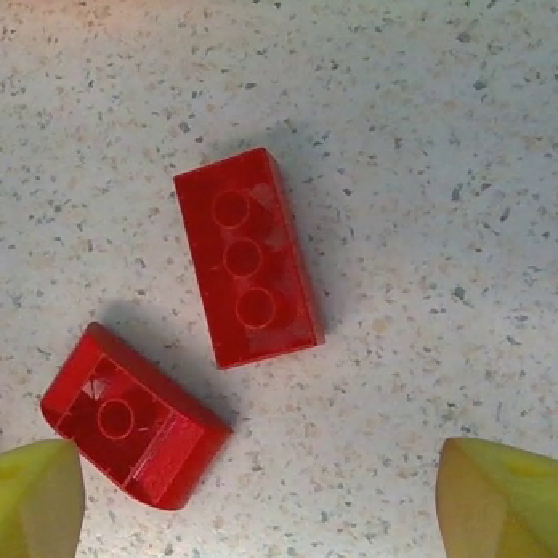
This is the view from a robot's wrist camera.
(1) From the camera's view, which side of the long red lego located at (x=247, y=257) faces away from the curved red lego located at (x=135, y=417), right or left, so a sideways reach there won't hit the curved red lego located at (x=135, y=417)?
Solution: right
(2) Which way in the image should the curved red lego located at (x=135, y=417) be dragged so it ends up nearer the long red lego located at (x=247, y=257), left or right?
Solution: right
